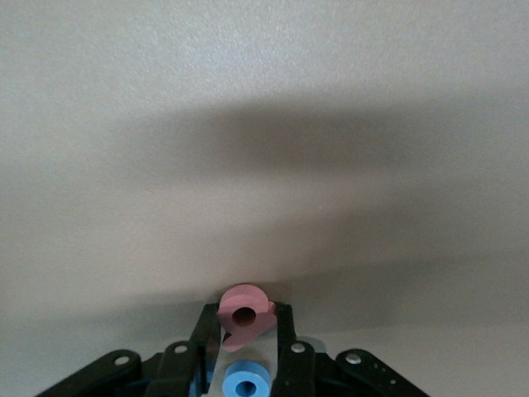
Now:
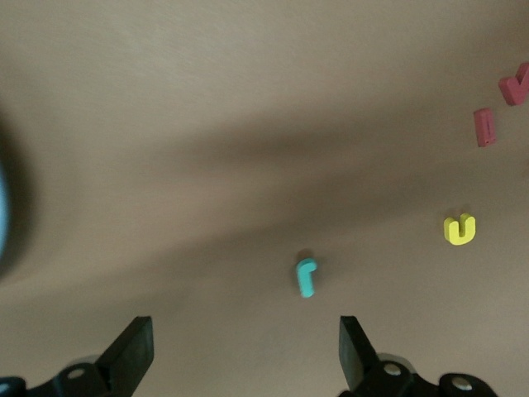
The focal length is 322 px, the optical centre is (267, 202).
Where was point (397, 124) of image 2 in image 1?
[455, 299]
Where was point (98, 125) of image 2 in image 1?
[27, 254]
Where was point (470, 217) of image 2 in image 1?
out of view
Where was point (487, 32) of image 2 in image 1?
out of view
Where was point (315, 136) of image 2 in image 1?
[328, 300]
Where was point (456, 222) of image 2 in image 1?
out of view
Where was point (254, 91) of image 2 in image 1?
[245, 236]
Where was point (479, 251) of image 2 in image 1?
out of view
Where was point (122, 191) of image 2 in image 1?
[57, 334]
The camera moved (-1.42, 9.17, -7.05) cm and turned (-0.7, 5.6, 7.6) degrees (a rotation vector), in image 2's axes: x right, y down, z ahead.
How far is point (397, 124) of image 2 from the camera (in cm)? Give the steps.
In image 1: (455, 299)
Lens distortion: small
Corrected for the turn = (455, 299) rotated by (0.7, -5.6, -7.6) degrees = (425, 268)
Shift in y = 268 - 124 = 144 px
Pixels from centre = 268 - 202 = 66 px
Depth = (focal length * move down - pixels from centre * move ahead) / shift = (322 * 9.17 - 66 * (-7.05)) / 144 = (2952.74 - (-465.3)) / 144 = 3418.04 / 144 = 23.7 cm
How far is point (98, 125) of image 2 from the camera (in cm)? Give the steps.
In image 1: (27, 254)
Lens distortion: small
Corrected for the turn = (27, 254) rotated by (0.7, -5.6, -7.6) degrees = (-15, 290)
Shift in y = 290 - 125 = 165 px
Pixels from centre = 290 - 202 = 88 px
Depth = (focal length * move down - pixels from centre * move ahead) / shift = (322 * 9.17 - 88 * (-7.05)) / 165 = (2952.74 - (-620.4)) / 165 = 3573.14 / 165 = 21.7 cm
